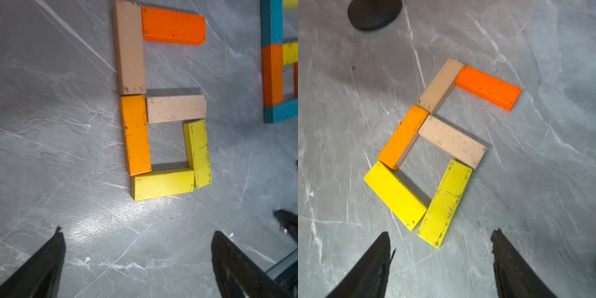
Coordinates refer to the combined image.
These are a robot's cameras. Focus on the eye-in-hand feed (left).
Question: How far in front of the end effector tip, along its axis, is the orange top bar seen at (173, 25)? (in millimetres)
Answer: 176 mm

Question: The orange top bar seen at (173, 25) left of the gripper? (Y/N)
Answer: N

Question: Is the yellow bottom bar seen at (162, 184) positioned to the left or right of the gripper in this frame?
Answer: right

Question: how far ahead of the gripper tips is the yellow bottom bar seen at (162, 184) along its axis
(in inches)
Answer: 4.3 in

